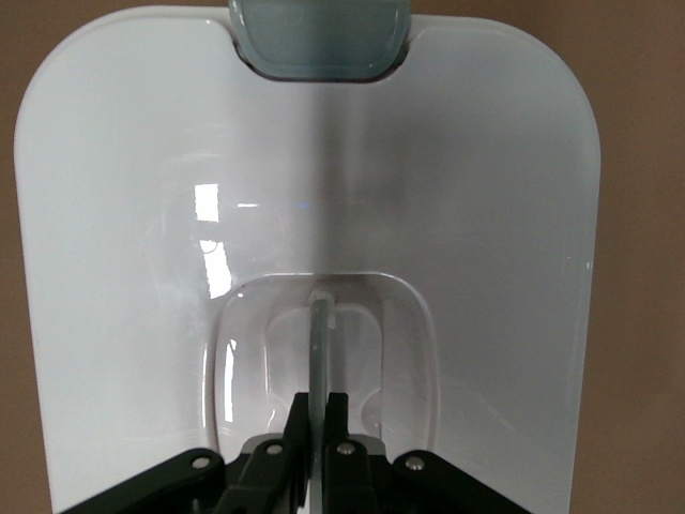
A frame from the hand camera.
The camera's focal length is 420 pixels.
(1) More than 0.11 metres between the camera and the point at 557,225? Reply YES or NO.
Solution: YES
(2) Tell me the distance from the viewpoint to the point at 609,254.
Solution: The depth is 0.330 metres.
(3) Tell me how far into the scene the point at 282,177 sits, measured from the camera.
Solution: Estimated at 0.201 metres.
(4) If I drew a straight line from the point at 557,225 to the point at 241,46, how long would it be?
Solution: Looks like 0.176 metres.
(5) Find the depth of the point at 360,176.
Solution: The depth is 0.203 metres.
